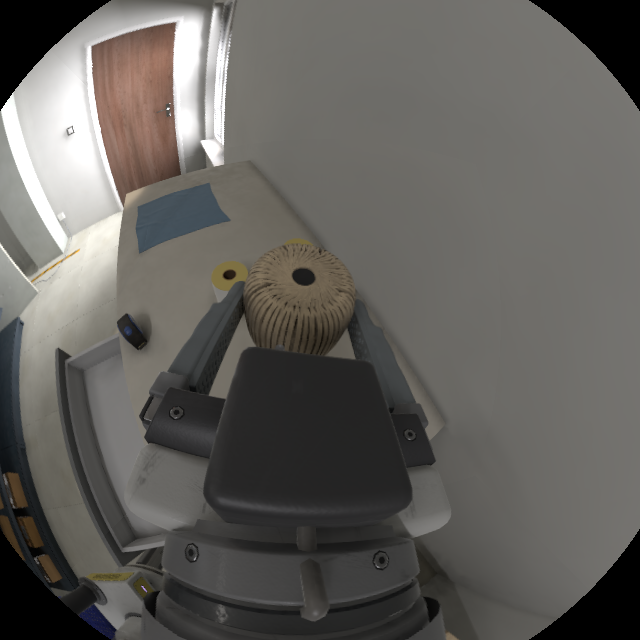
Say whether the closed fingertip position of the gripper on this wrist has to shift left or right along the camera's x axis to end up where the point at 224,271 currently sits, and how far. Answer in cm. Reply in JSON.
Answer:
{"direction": "left", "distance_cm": 18.5}

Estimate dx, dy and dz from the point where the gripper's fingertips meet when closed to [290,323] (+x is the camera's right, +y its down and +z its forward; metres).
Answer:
(0.000, 0.017, -0.046)

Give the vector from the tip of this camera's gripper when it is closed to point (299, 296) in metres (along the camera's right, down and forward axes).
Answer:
(0.004, 0.002, -0.040)

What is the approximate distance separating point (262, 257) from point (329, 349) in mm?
76

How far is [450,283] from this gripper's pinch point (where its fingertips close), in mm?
305

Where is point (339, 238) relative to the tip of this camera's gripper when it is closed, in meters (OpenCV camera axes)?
(0.067, -0.199, 0.409)

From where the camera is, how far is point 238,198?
700 mm

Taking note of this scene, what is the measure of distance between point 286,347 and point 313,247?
6.8 centimetres

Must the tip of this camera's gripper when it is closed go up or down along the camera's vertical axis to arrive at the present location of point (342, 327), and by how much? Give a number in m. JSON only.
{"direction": "down", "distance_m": 0.019}

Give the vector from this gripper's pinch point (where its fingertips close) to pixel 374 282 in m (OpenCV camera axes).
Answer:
(0.144, -0.074, 0.360)

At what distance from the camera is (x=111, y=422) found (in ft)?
1.30

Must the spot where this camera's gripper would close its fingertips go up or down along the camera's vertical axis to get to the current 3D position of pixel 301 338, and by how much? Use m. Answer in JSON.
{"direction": "down", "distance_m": 0.025}

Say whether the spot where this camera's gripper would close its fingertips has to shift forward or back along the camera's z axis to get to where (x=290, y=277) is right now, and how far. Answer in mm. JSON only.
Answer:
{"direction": "back", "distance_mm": 34}

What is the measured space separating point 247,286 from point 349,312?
0.06 metres

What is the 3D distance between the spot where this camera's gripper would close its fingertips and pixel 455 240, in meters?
0.29

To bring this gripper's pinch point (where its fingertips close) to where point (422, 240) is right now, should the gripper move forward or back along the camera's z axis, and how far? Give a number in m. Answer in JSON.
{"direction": "forward", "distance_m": 0.199}

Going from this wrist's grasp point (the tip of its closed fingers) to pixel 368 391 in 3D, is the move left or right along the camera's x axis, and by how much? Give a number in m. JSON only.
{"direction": "right", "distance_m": 0.025}

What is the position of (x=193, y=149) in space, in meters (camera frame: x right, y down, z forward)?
(-1.372, -1.849, 1.747)

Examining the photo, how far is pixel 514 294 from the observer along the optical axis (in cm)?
25.0

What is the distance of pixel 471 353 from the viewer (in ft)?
1.16
